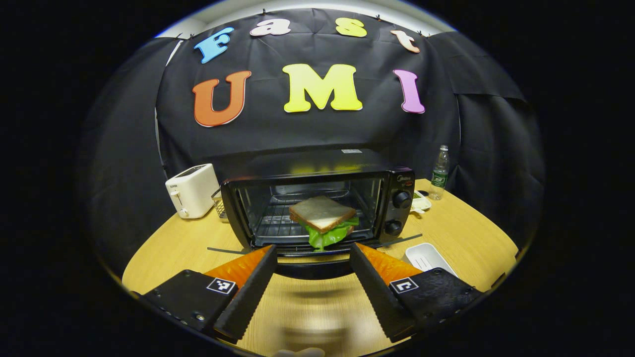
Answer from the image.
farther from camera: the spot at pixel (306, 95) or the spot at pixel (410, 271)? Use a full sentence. For the spot at pixel (306, 95) versus the spot at pixel (410, 271), the deeper object is the spot at pixel (306, 95).
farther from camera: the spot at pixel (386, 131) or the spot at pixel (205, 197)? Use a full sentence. For the spot at pixel (386, 131) versus the spot at pixel (205, 197), the deeper object is the spot at pixel (386, 131).
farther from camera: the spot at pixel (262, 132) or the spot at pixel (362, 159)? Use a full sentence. For the spot at pixel (262, 132) versus the spot at pixel (362, 159), the deeper object is the spot at pixel (262, 132).
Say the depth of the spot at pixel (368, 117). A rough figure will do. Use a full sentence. From the look of it, the spot at pixel (368, 117) is 568 millimetres from the camera.
